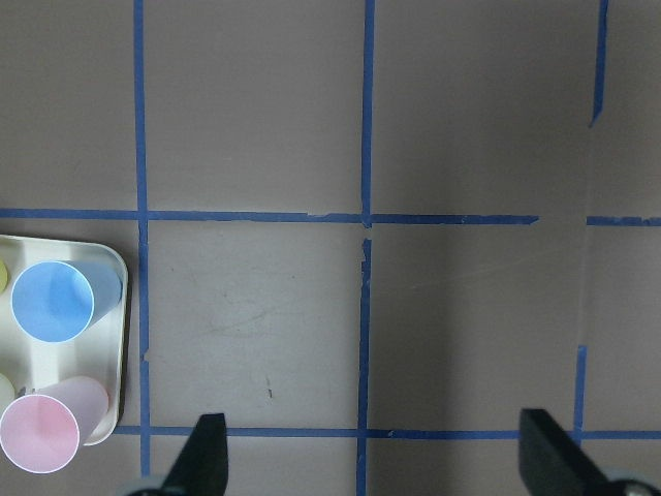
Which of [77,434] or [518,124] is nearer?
[77,434]

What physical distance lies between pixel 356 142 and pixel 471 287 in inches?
7.89

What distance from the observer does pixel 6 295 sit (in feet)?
1.71

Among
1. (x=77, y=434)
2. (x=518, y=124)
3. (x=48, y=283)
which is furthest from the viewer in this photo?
(x=518, y=124)

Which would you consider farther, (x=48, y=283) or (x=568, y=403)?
(x=568, y=403)

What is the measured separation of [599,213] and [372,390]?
1.024 feet

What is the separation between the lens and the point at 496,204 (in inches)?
20.24

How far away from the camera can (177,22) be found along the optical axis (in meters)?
0.50

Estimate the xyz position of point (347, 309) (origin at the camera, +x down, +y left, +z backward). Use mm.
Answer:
(65, -16, -523)

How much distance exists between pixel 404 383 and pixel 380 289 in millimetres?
109

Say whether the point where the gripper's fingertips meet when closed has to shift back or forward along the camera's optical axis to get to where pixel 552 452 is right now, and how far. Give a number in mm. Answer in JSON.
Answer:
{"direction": "back", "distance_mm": 37}

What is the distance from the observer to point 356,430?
21.03 inches

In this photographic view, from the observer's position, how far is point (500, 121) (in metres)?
0.51

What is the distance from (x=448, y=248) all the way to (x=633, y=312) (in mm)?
217

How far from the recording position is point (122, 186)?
20.15 inches

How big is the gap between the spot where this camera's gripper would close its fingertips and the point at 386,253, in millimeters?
365

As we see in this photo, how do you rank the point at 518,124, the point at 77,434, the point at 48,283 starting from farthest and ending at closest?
1. the point at 518,124
2. the point at 48,283
3. the point at 77,434

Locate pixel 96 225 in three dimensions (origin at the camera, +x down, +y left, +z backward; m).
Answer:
(-0.026, 0.255, -0.515)

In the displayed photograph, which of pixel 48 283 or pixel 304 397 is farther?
pixel 304 397

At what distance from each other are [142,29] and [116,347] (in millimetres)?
340

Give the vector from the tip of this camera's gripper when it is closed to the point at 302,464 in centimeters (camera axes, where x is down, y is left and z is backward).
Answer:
(18.3, 4.7, -37.7)

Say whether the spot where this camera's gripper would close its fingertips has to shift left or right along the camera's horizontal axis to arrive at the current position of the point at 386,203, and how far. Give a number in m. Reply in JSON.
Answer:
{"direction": "right", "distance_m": 0.045}

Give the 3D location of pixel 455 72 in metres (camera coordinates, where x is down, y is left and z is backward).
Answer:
(-0.186, -0.129, -0.503)

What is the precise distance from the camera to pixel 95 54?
500 millimetres

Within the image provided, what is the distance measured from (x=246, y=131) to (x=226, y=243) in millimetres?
121

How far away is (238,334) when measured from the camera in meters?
0.53

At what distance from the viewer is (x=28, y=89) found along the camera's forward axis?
0.50 metres
